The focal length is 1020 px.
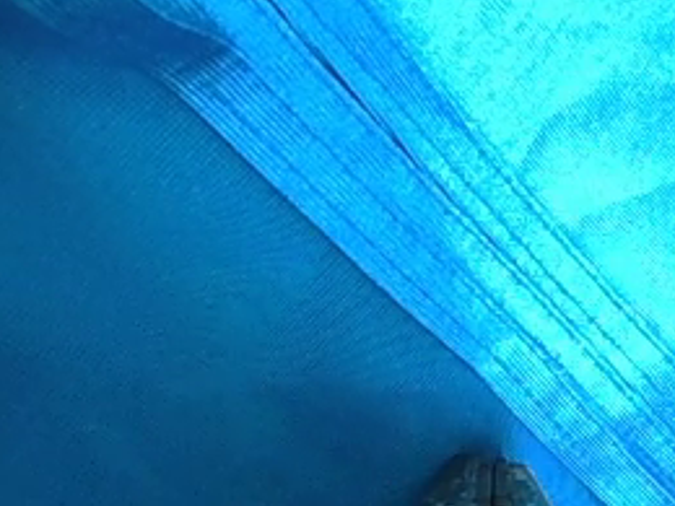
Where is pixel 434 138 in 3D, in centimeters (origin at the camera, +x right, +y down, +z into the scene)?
(1.2, -1.4, 12.7)

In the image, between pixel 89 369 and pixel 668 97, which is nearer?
pixel 89 369

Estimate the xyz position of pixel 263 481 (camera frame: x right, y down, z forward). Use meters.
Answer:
(-0.009, 0.028, 0.126)

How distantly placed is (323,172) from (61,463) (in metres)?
0.044

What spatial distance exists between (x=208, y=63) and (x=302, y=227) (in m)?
0.021

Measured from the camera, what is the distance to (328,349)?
0.412 ft

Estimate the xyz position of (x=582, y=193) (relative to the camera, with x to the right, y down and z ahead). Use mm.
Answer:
(34, -8, 140)

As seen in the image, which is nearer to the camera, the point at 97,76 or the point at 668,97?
the point at 97,76

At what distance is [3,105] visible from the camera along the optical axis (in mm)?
107

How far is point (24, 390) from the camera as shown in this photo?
0.113 meters

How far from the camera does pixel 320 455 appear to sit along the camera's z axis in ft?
0.419

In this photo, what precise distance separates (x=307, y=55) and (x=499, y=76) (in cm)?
2.7

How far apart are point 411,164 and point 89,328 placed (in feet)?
0.137

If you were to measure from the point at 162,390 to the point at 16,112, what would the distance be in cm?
3.4

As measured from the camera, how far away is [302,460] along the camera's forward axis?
0.127 m

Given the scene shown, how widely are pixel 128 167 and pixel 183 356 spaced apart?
0.87 inches

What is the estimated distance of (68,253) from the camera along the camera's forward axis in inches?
4.40

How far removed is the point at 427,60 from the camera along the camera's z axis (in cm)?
12.5

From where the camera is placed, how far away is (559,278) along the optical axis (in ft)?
0.459

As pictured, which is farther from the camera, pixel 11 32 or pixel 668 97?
pixel 668 97

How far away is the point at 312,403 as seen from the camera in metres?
0.126
